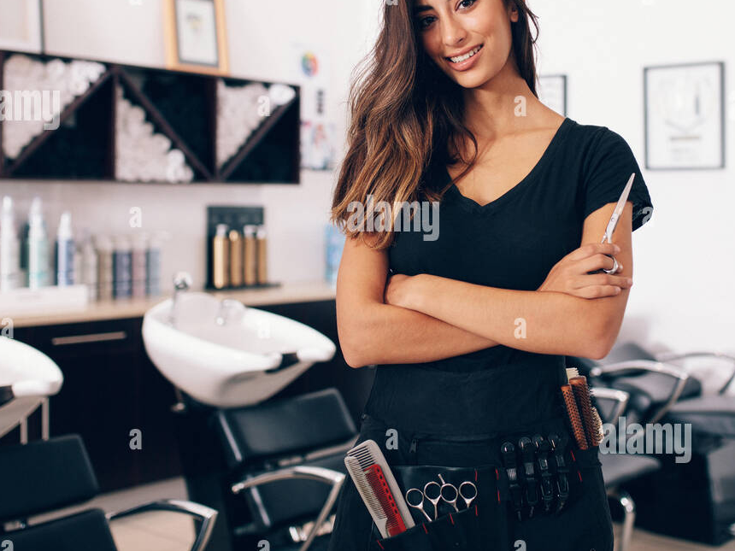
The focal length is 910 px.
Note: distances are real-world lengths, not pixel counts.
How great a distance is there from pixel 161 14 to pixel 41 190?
0.94 meters

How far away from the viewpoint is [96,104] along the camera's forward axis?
353 cm

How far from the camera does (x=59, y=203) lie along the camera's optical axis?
3.60 meters

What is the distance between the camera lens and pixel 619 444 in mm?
3273

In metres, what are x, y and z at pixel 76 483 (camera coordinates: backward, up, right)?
(-2.10, -0.48, -0.66)

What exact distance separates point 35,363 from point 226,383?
466 millimetres

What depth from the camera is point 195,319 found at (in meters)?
2.77

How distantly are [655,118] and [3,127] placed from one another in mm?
2717

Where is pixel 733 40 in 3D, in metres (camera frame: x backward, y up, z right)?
(-3.81, 1.00, 1.57)

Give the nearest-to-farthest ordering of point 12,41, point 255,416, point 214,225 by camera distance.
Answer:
point 255,416 → point 12,41 → point 214,225

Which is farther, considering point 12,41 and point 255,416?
point 12,41

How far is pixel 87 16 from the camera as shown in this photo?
11.9ft

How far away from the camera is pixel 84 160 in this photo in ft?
11.5

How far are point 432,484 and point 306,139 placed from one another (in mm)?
3427

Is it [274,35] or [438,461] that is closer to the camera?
[438,461]

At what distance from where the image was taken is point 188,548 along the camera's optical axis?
10.8 feet

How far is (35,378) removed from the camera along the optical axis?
216 centimetres

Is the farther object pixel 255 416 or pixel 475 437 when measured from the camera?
pixel 255 416

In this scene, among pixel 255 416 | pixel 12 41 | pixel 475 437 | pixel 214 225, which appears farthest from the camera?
pixel 214 225

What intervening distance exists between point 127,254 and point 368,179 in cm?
253

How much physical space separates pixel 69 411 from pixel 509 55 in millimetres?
2424

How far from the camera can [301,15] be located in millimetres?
4421

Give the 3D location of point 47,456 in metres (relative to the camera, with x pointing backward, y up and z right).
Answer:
(-2.09, -0.41, -0.73)
